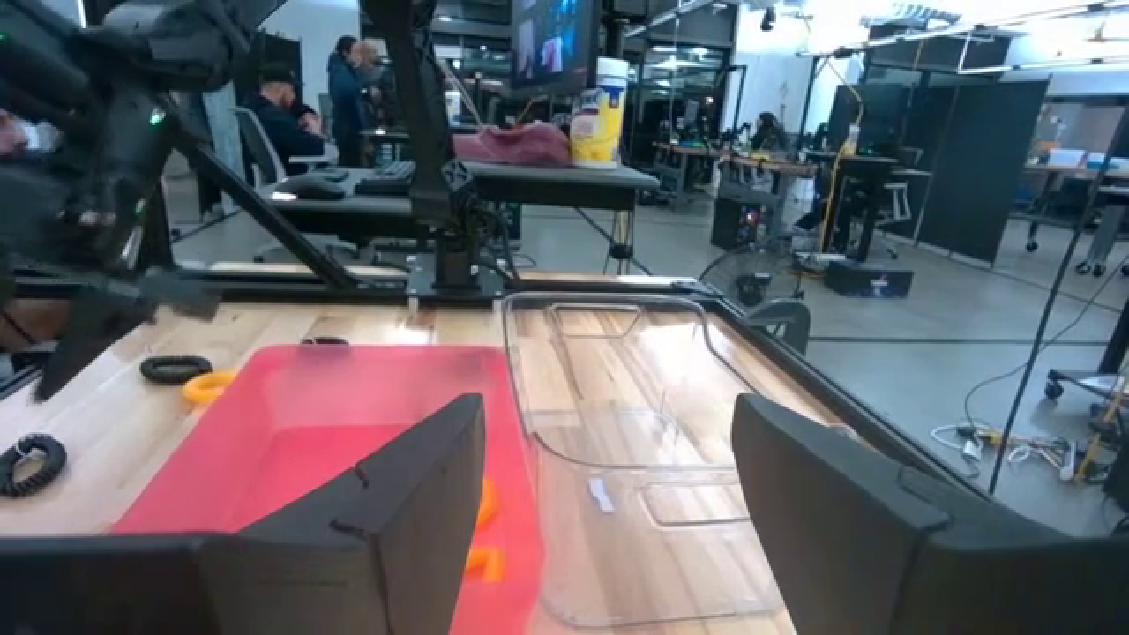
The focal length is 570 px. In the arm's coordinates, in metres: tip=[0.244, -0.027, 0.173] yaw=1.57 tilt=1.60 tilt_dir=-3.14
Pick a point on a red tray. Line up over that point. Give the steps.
Red tray: at (320, 403)
Going straight down, the gripper lands: below the picture
Gap right in the picture ≈ -0.185 m
Gap up in the picture ≈ 0.302 m
Picture right, in the arm's axes = (cos(yaw), sin(yaw)) = (cos(1.57), sin(1.57)) = (0.001, 1.000)
Picture up, in the arm's axes = (-sin(yaw), cos(yaw)) = (-1.000, 0.001)
Move = gap right · picture right + gap up · picture up = -0.185 · (0.001, 1.000) + 0.302 · (-1.000, 0.001) = (-0.302, -0.185) m
New position = tip + move = (0.244, -0.027) + (-0.302, -0.185) = (-0.058, -0.212) m
Length of the move = √((-0.302)² + (-0.185)²) = 0.354 m
Already lined up (within 0.02 m)? 0.354 ≥ 0.02, so no
